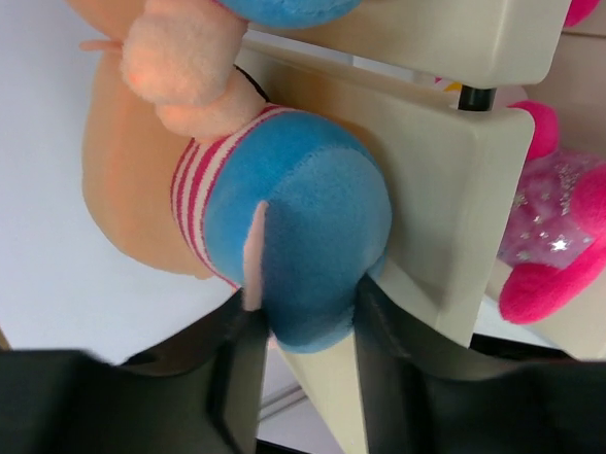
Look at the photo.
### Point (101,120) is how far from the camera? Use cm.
Roughly 15.8 centimeters.

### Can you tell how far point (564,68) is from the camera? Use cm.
Roughly 26.9 centimeters.

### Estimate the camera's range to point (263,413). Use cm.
Roughly 73.8 centimeters.

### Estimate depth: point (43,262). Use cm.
Roughly 44.7 centimeters.

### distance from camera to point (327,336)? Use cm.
Roughly 13.1 centimeters.

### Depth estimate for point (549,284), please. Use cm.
Roughly 25.0 centimeters.

